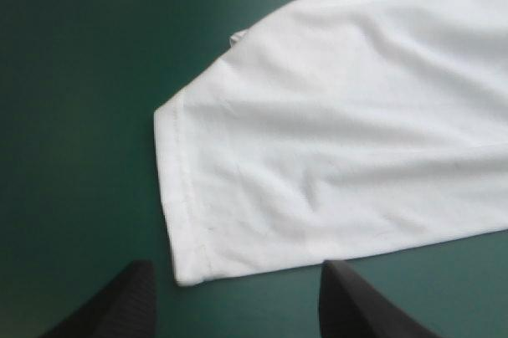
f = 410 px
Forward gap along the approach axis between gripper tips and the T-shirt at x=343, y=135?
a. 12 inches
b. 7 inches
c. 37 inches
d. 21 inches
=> b
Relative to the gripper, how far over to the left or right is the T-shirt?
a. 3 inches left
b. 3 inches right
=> b
